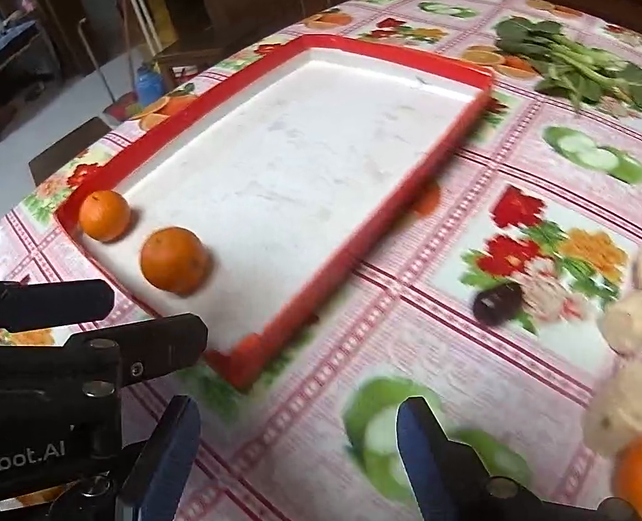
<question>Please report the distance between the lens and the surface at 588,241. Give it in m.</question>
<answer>0.211</answer>
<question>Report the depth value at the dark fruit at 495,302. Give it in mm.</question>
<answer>181</answer>
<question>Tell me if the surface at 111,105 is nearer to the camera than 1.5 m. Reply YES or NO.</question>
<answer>NO.</answer>
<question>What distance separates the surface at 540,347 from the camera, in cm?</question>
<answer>17.7</answer>
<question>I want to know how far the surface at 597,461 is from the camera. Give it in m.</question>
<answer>0.137</answer>
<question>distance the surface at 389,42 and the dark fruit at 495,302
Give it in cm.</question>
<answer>35.4</answer>
